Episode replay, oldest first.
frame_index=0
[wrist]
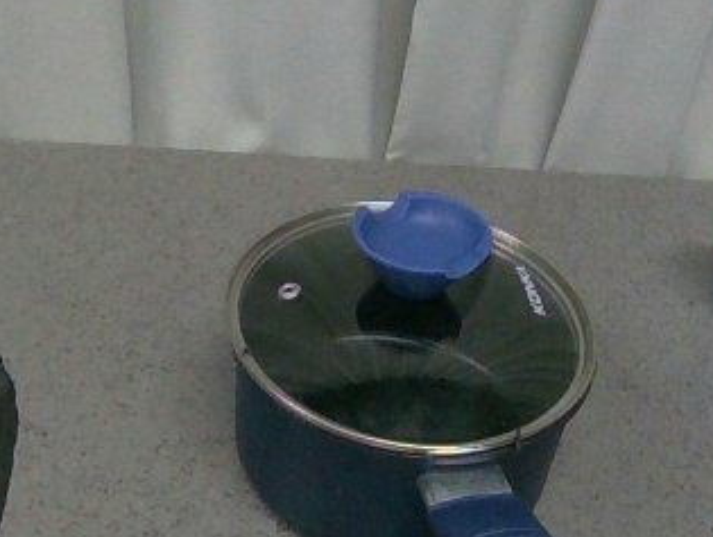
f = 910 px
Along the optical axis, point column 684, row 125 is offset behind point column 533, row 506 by 27.4 centimetres.
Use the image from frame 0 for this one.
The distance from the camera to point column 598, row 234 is 65.9 centimetres.
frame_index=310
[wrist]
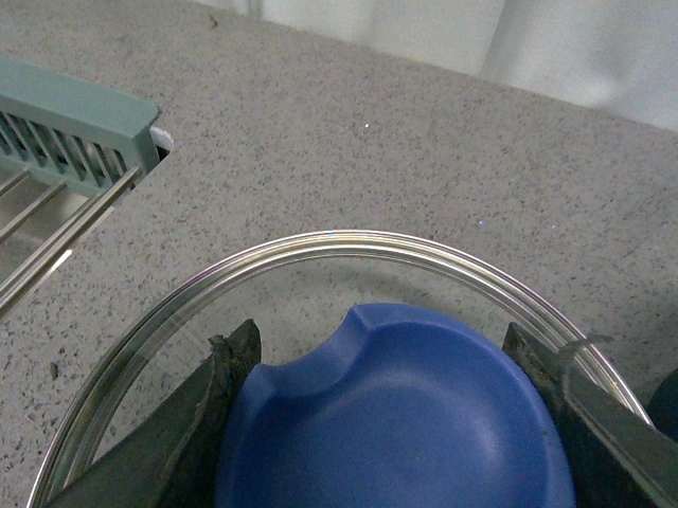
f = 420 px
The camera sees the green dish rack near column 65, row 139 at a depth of 30.6 centimetres.
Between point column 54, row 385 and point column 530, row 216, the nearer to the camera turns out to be point column 54, row 385.
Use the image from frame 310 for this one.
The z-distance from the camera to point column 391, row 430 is 7.9 centimetres.
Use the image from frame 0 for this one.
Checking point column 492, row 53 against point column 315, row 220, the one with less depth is point column 315, row 220.
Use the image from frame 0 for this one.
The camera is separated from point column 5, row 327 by 51.7 centimetres.
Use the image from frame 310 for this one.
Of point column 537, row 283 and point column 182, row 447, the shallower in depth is point column 182, row 447.
